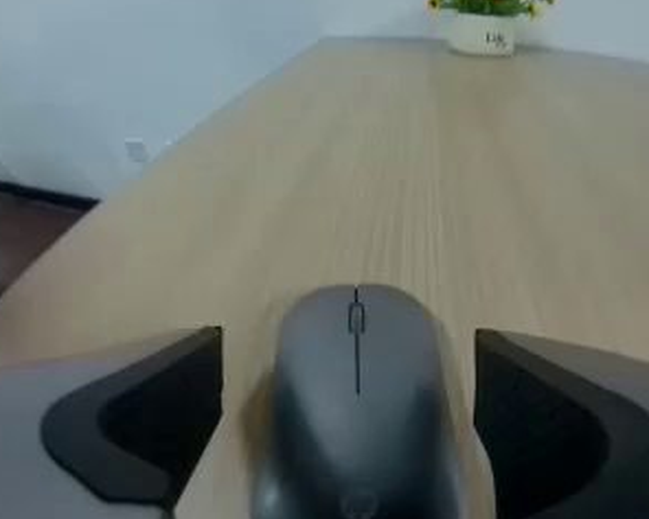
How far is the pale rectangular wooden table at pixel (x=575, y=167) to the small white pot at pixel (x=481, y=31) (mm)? approx 405 mm
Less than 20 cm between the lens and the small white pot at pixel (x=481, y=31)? no
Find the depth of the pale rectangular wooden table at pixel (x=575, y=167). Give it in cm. The camera is 22.7 cm from the pale rectangular wooden table at pixel (x=575, y=167).
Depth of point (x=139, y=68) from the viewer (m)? Maybe 0.871 m.
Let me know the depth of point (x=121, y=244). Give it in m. Its depth is about 0.204 m.
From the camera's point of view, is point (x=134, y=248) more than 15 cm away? yes
